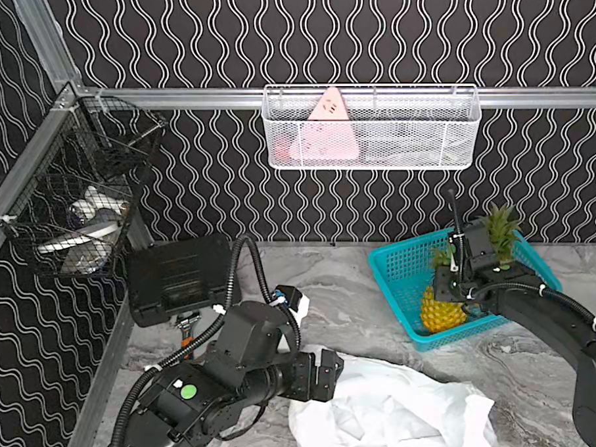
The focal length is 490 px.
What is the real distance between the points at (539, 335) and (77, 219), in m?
0.78
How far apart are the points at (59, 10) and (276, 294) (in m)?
0.67
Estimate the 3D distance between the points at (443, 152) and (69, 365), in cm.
81.9
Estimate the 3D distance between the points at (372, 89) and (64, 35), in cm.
56.4
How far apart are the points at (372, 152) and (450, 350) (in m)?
0.44
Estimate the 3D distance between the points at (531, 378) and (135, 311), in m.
0.83
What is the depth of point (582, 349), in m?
0.56
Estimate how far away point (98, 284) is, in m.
1.07
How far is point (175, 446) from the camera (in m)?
0.46
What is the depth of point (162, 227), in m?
1.25
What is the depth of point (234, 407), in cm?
51.6
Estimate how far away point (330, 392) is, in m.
0.64
